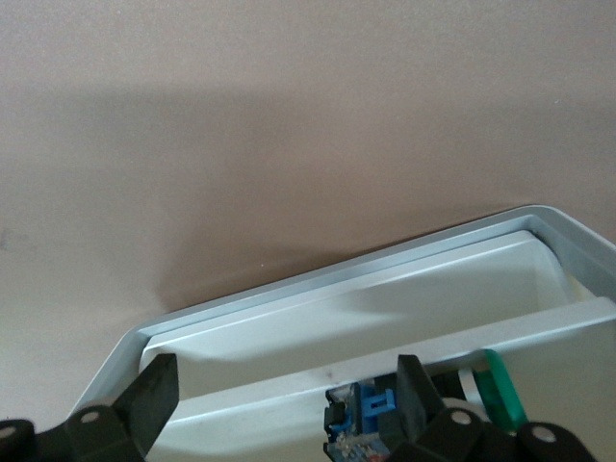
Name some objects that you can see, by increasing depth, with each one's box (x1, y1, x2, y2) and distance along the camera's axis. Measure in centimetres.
green tape roll: [474, 349, 528, 431]; 13.8 cm
blue electronic part: [324, 380, 396, 462]; 15.4 cm
white plastic bin: [141, 231, 616, 462]; 26.1 cm

